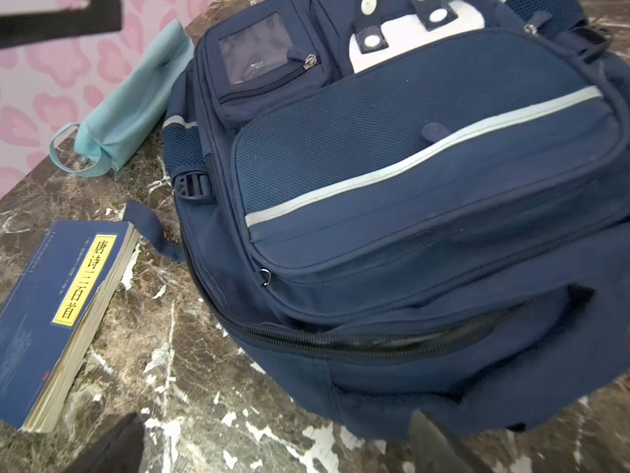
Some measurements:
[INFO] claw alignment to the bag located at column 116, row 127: left 7.2 inches; up 2.4 inches
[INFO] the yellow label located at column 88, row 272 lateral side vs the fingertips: left
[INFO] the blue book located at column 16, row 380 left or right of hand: left
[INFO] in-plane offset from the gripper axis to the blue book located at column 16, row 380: left 9.1 inches; down 4.8 inches
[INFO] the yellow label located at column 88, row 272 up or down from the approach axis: down
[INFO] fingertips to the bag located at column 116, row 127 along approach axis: 11.7 inches
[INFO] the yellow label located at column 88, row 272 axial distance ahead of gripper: 7.3 inches
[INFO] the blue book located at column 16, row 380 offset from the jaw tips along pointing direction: 4.5 inches
